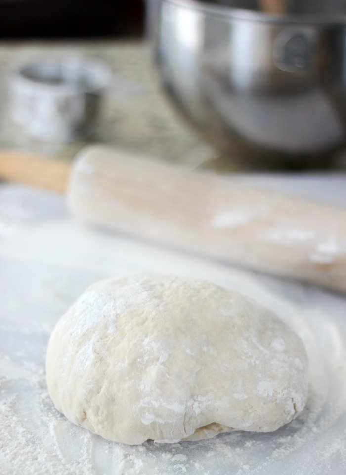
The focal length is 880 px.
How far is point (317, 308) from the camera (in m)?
0.665
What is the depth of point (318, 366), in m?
0.598
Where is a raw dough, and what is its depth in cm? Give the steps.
Position in the image: (173, 361)
Edge pixels: (48, 354), (305, 369)
Apparent span = sqrt((305 - 48)^2 + (369 - 354)^2) = 257 px
Actual span: about 15.5 cm
Distance = focal length * actual span / apparent span = 880 * 15.5 / 257 = 53.1 cm
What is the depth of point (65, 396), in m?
0.532
